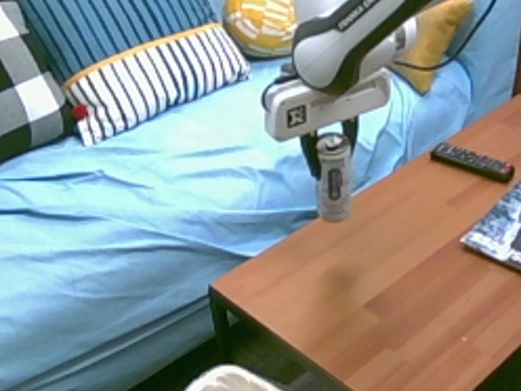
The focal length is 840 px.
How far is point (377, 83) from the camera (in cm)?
124.3
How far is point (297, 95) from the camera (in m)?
1.173
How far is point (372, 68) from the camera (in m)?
1.048
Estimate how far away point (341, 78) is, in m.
1.015
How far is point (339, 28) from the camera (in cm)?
98.3
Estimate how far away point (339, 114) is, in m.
1.235
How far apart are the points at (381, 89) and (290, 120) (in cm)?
15.3
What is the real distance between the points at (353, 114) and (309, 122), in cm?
7.6
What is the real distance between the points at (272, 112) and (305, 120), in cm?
5.4
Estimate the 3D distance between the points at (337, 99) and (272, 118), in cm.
10.2
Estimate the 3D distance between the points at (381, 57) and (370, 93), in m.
0.197
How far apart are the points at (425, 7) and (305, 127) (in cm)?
34.1
